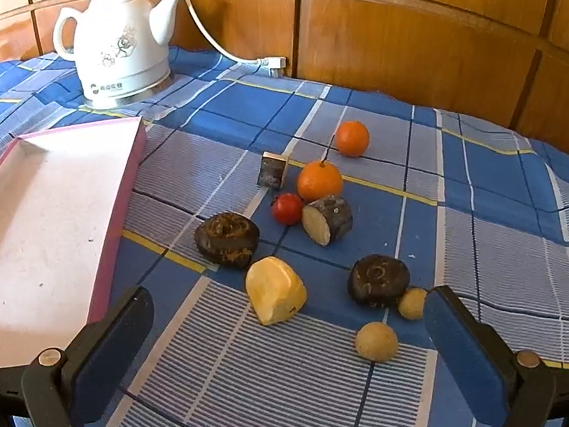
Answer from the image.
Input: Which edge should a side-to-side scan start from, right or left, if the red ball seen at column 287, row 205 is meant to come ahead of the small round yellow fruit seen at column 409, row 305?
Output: Left
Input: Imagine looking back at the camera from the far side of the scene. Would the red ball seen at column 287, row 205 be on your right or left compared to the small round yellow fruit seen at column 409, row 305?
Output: Right
